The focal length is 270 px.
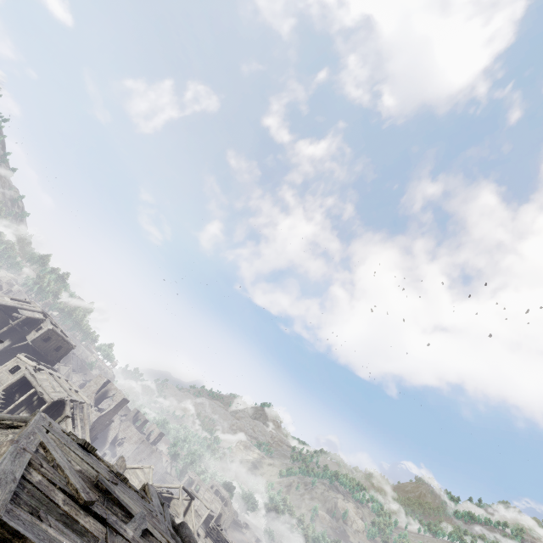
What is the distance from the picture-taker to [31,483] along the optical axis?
15.9ft

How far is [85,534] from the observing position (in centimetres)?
489

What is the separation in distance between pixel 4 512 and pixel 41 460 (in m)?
2.01

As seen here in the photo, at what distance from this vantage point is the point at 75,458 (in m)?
6.77

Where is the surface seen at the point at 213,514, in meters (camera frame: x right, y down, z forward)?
(-12.01, 50.25, 56.12)

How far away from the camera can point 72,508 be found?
514 centimetres

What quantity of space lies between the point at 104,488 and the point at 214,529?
190ft

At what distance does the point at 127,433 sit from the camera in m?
77.5

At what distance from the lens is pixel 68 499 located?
5.25m

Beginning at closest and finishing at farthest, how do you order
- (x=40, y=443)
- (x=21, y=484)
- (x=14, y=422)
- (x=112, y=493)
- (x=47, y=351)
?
(x=21, y=484) < (x=40, y=443) < (x=112, y=493) < (x=14, y=422) < (x=47, y=351)

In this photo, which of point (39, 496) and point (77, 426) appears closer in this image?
point (39, 496)

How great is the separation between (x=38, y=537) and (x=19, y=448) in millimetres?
2085

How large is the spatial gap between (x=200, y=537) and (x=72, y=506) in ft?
182

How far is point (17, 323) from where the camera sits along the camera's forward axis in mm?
36844

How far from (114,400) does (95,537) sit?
58430mm

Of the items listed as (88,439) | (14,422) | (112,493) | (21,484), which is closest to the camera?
(21,484)

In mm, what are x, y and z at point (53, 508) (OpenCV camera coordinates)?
(-3847, 4176, 4781)

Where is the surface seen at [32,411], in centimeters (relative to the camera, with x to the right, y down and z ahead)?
(-2609, 1525, 2966)

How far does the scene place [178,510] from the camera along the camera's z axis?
39.7 metres

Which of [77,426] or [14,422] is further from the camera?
[77,426]

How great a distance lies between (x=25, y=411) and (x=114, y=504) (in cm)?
3395

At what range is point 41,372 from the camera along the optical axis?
30844 millimetres
